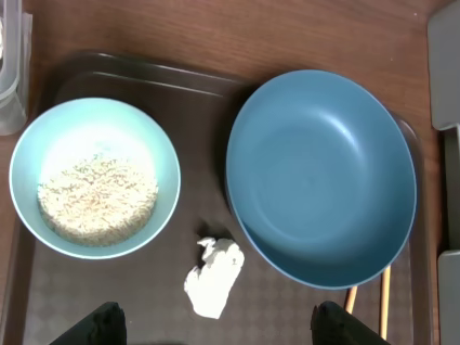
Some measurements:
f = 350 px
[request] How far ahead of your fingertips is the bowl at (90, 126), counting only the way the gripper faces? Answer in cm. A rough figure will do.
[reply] about 21cm
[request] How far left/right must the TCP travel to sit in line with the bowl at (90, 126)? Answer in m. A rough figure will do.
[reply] 0.10m left
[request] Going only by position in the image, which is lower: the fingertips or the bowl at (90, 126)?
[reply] the fingertips
